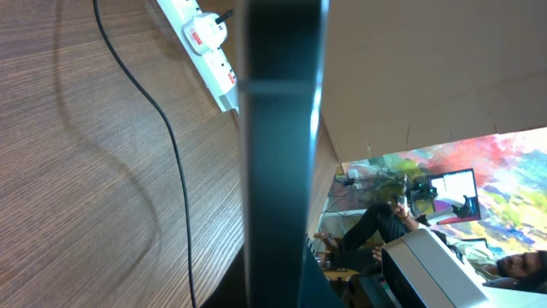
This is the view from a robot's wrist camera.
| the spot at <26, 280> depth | 23 cm |
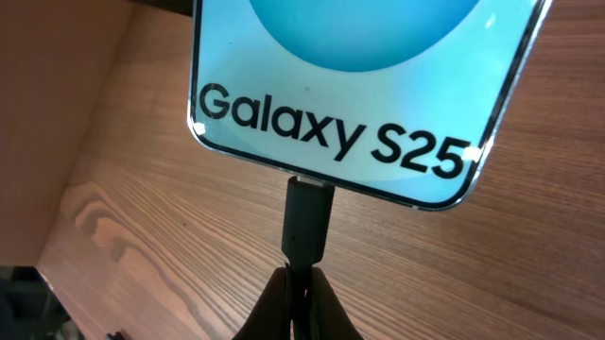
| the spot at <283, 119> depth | 7 cm |
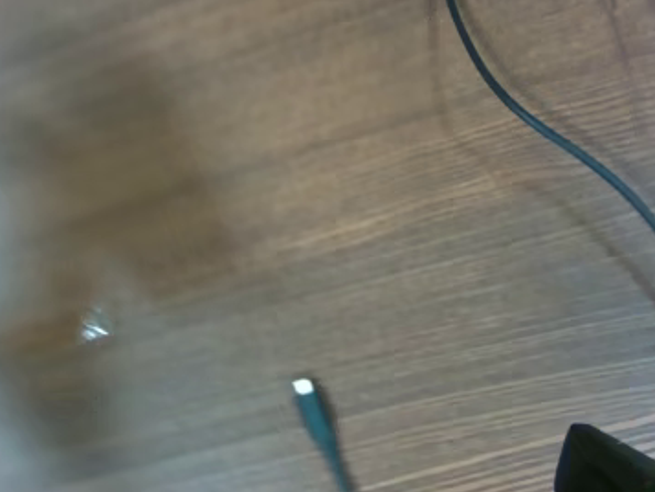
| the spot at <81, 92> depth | 32 cm |
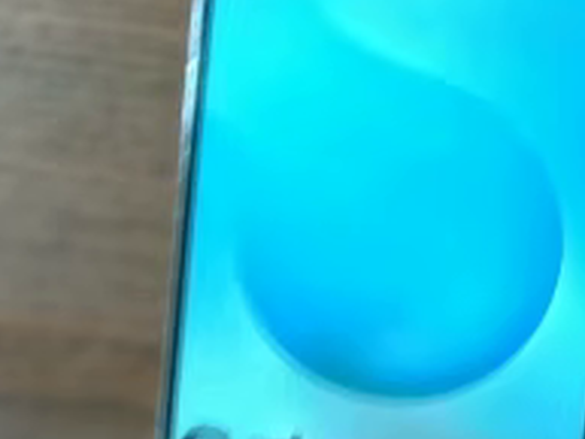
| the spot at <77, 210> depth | 17 cm |
